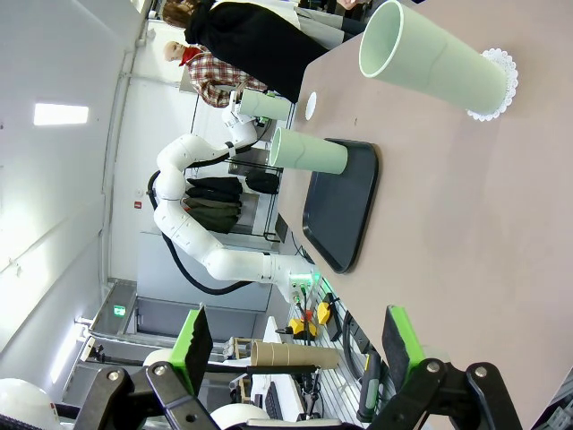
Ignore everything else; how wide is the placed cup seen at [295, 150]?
Around 2.8 in.
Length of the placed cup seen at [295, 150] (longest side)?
Around 6.6 in.
